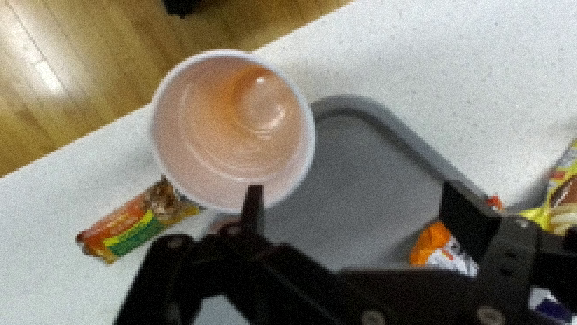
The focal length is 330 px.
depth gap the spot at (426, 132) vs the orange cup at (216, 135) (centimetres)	4.9
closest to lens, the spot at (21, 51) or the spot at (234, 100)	spot at (234, 100)
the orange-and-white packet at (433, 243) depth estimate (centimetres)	29.4
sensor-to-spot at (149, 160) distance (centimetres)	31.8
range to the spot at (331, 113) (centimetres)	28.2
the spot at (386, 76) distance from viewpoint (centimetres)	27.8
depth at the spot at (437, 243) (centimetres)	29.2
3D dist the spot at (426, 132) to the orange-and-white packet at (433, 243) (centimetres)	9.9
